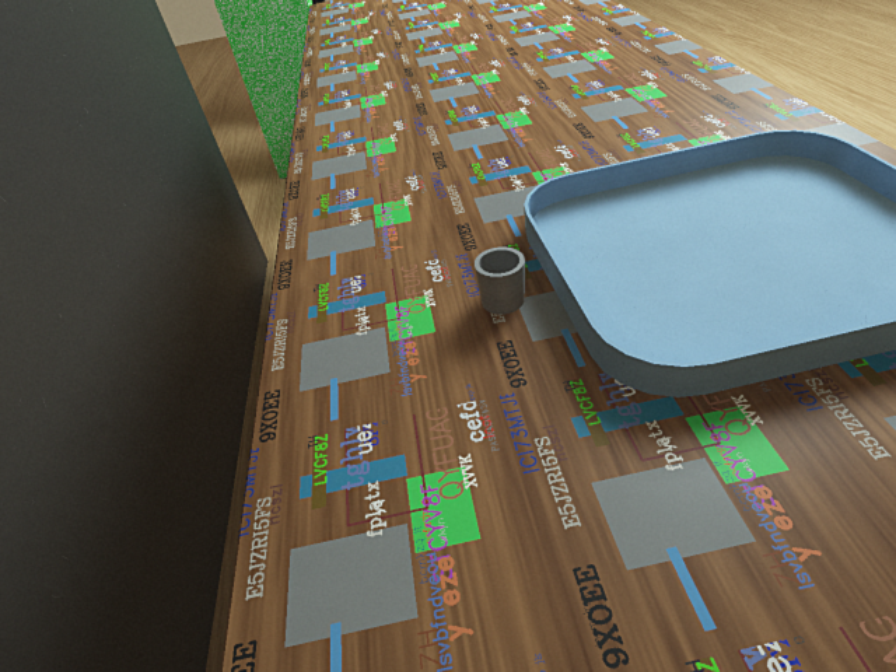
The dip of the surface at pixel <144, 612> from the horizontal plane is 90°.
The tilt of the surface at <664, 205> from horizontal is 0°.
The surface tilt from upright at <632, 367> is 0°.
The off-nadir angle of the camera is 48°.
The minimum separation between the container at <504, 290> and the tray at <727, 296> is 0.8 in.
